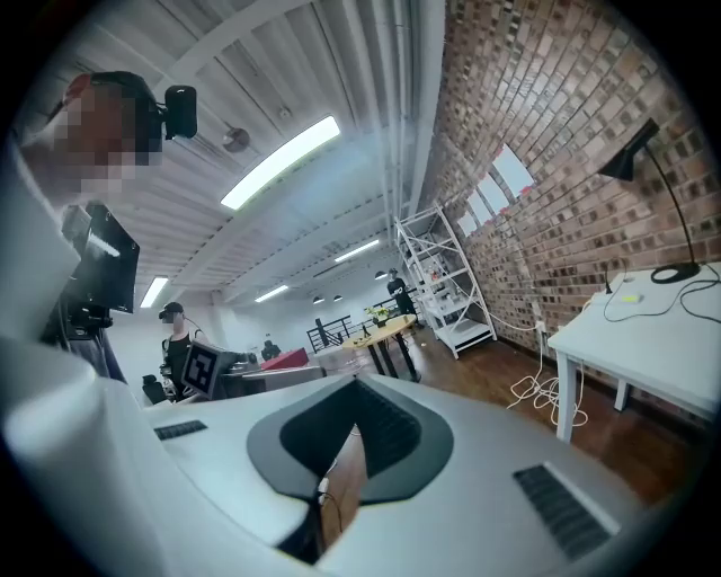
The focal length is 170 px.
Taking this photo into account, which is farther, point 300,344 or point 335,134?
point 300,344

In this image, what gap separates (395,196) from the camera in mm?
2628

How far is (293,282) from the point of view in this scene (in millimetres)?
4231

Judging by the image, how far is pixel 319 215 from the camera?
298.4 cm

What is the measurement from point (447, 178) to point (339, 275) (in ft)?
10.897

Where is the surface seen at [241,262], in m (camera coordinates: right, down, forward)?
(-2.534, -0.525, 3.239)

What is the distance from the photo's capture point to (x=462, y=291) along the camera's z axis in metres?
2.400

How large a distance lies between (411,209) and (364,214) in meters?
0.957

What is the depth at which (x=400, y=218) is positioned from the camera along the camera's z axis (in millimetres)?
3502

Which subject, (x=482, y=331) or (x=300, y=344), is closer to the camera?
(x=482, y=331)

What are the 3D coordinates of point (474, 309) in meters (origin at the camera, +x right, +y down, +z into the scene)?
(1.646, 0.328, 2.135)

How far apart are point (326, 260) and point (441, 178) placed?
3164 millimetres

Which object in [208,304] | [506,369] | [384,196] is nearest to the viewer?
[506,369]

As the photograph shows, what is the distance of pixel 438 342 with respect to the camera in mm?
2558

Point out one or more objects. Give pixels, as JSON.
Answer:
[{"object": "lamp", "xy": [626, 160]}]

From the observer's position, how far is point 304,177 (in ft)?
6.474

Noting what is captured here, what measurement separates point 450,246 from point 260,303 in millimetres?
4662

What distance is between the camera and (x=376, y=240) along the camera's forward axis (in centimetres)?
388.3
